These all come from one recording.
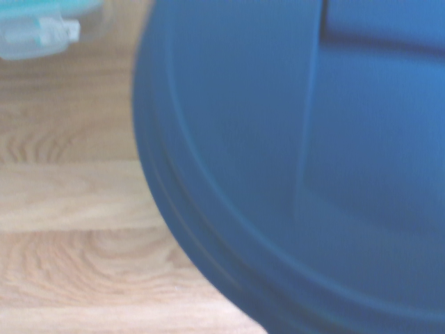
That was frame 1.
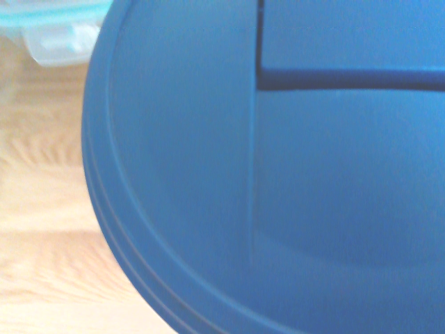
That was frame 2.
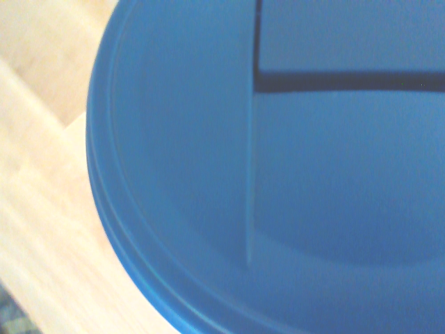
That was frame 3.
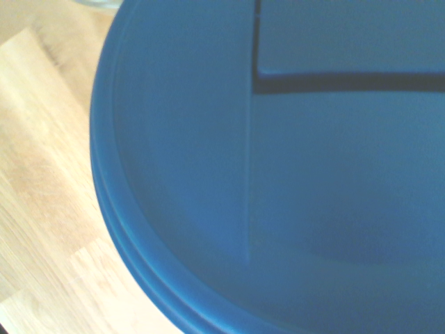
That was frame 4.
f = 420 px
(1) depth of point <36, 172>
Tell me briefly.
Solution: Somewhere near 40.3 cm.
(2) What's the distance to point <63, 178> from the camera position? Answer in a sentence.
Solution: Its depth is about 40.3 cm.
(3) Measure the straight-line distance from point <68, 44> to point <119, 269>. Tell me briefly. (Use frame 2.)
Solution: Close to 16.5 cm.
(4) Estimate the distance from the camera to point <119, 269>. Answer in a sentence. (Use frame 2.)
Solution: It's roughly 30.4 cm from the lens.
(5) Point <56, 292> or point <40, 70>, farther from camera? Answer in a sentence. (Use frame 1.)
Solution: That's point <40, 70>.
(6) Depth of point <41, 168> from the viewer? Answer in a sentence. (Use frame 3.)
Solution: Its depth is about 42.5 cm.
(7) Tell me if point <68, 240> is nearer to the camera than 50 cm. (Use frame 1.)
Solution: yes
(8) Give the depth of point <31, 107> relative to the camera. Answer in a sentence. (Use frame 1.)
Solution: The camera is 32.7 cm from point <31, 107>.
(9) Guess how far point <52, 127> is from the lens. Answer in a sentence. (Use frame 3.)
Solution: The depth is 42.8 cm.
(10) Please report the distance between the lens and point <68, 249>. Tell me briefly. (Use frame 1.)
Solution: 29.4 cm from the camera.
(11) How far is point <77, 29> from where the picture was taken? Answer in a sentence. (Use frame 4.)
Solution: It's roughly 38.5 cm from the lens.
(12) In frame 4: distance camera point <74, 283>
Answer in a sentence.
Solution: The camera is 41.4 cm from point <74, 283>.
